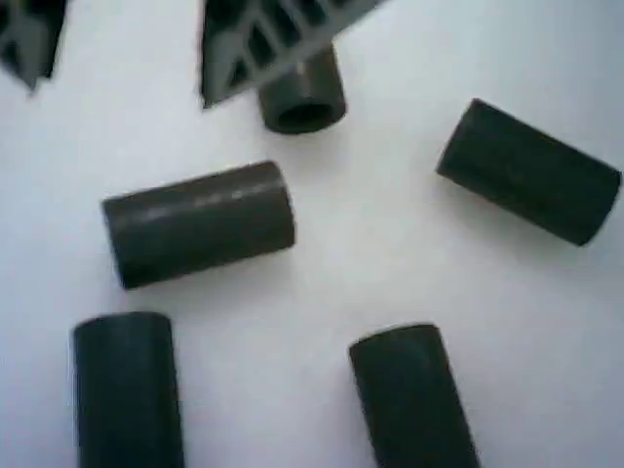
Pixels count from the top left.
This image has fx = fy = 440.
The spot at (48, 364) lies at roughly 228 millimetres from the camera.
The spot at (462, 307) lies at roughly 239 millimetres from the camera.
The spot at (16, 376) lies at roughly 228 millimetres from the camera.
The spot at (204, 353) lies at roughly 233 millimetres from the camera.
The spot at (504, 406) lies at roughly 254 millimetres from the camera.
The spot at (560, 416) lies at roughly 259 millimetres from the camera.
